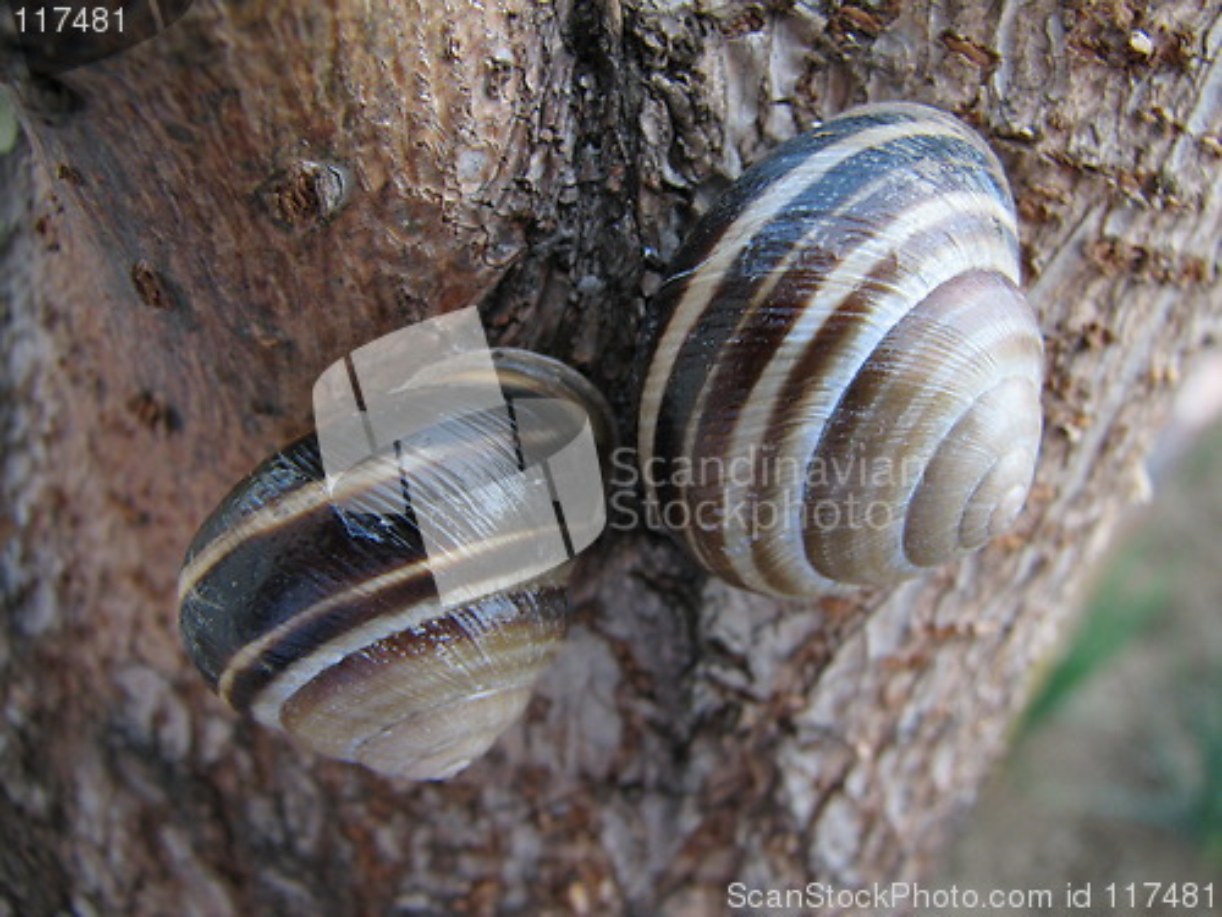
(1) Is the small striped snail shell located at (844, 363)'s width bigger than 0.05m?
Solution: No
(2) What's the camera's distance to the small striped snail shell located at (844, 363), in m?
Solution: 0.059m
